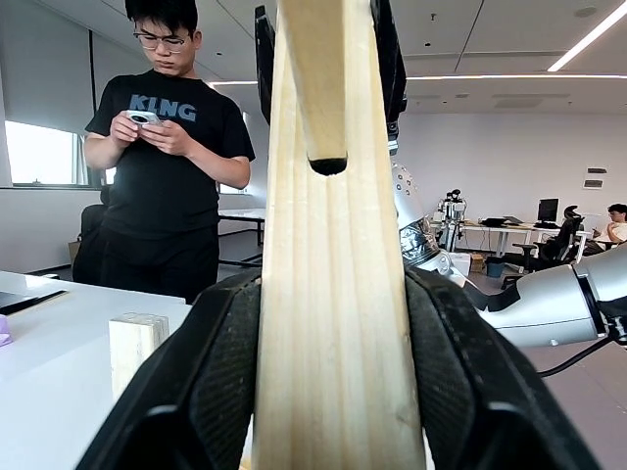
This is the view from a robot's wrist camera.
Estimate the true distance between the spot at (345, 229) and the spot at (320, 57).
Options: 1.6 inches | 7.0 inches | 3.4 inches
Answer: 1.6 inches
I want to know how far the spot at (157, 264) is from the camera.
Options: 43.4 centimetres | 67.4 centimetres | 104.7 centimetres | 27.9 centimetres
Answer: 104.7 centimetres
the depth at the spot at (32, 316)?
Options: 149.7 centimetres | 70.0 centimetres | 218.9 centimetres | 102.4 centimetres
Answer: 70.0 centimetres
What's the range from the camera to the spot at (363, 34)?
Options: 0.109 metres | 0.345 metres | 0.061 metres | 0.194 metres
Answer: 0.109 metres
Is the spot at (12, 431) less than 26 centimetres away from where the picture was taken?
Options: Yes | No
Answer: No
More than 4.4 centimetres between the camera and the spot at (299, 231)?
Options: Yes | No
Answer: Yes
